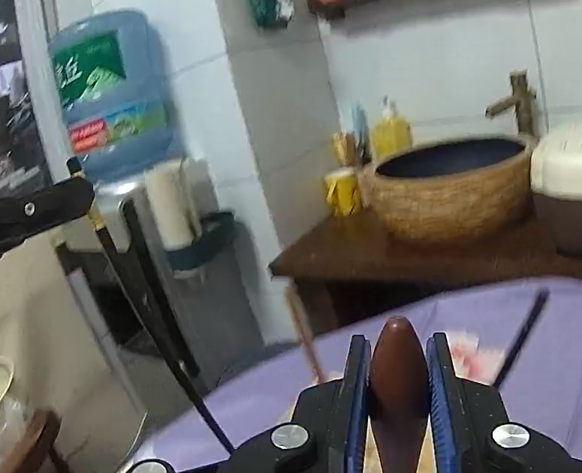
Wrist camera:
**How far back from the lens is pixel column 413, row 242? Report lengths in m. Roughly is fine.**
0.92 metres

**How much extra depth does pixel column 225, row 20 have over pixel column 313, row 423? Report lengths in m. Roughly is fine.**
0.87 metres

**Tell me if pixel column 132, row 411 is beyond 2 metres from the camera.**
Nope

**what's the real distance pixel column 313, row 423 to pixel column 66, row 32
Report lengths in m. Roughly is fine.**
1.09 metres

